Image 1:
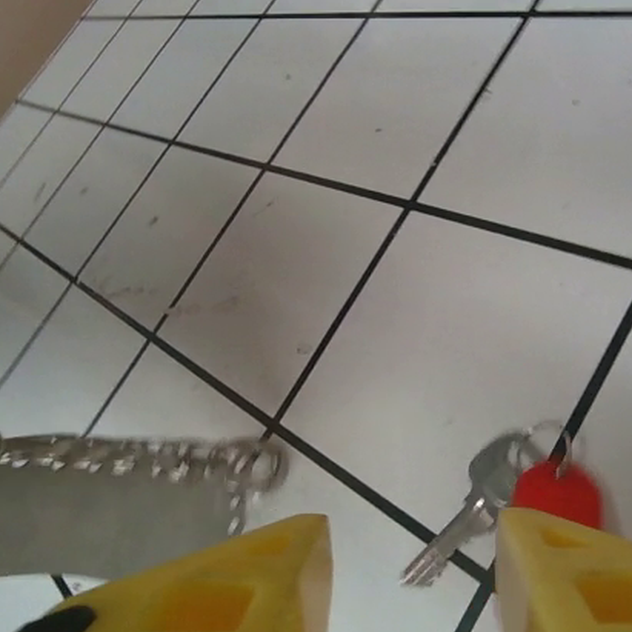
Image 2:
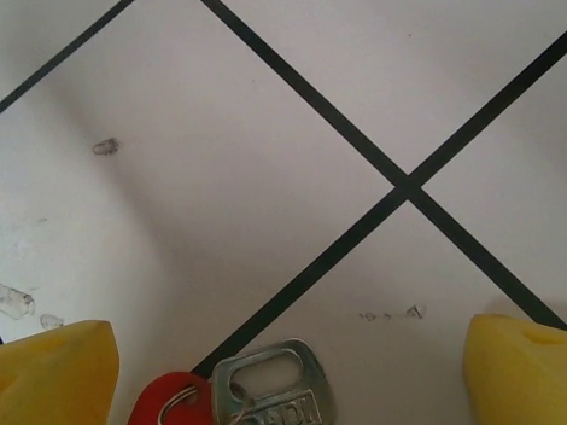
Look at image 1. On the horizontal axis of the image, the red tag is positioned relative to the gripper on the right.
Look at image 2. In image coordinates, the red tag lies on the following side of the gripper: left.
